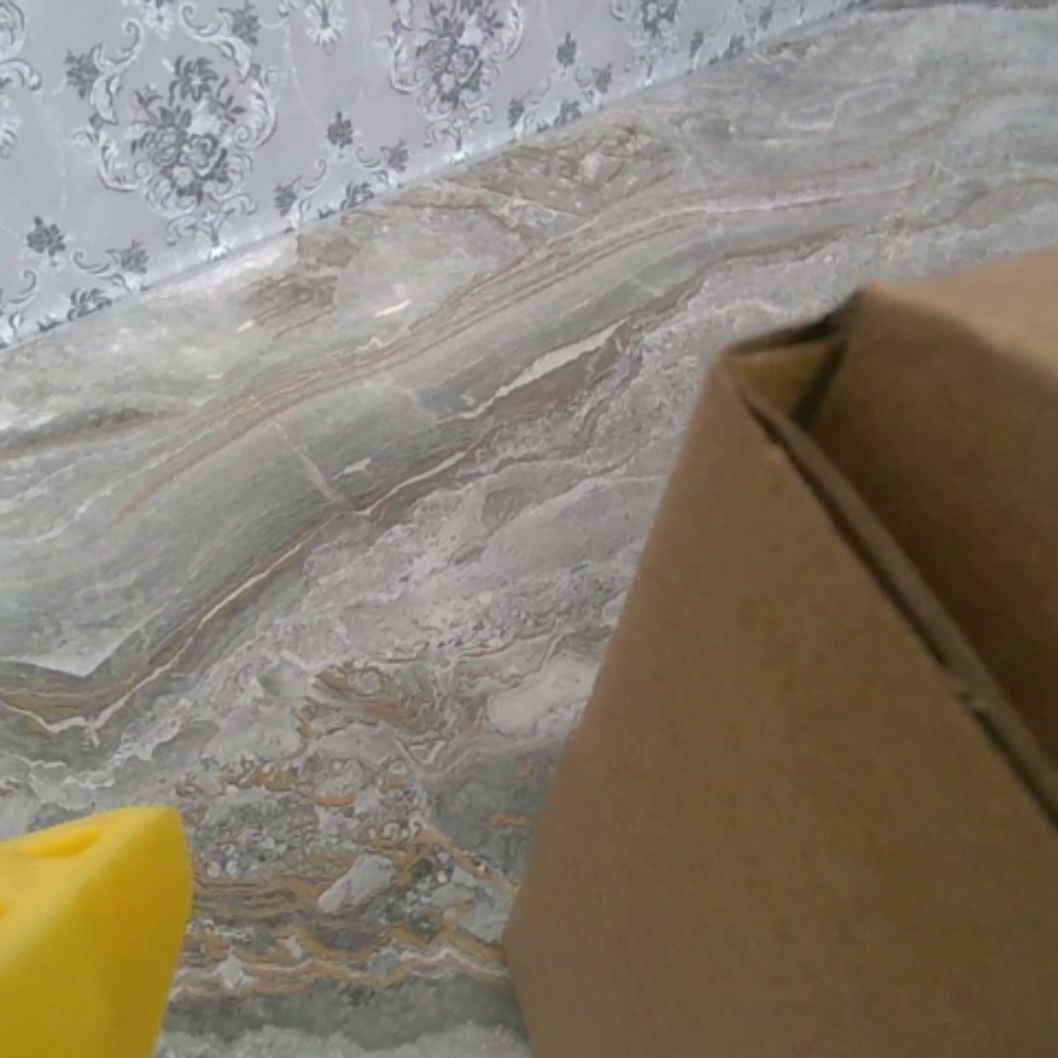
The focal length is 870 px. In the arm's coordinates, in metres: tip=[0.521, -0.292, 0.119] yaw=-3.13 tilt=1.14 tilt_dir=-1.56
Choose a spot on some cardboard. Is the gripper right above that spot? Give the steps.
Cardboard: pixel (858, 810)
Where the gripper would land: (482, 1025)
Error right in the picture ≈ 0.026 m
Error up in the picture ≈ -0.009 m, after correcting for the viewing angle (in raw pixels, the point is above the landing spot)
Picture right, in the arm's axes = (cos(yaw), sin(yaw)) = (cos(-3.13), sin(-3.13)) = (-1.000, -0.012)
Picture up, in the arm's axes = (-sin(yaw), cos(yaw)) = (0.012, -1.000)
Move = error right × picture right + error up × picture up = 0.026 × (-1.000, -0.012) + (-0.009) × (0.012, -1.000) = (-0.026, 0.009) m
New position = tip + move = (0.521, -0.292) + (-0.026, 0.009) = (0.495, -0.283) m
Length of the move = √((-0.026)² + 0.009²) = 0.028 m
Lined up (within 0.02 m)? 0.028 ≥ 0.02, so no
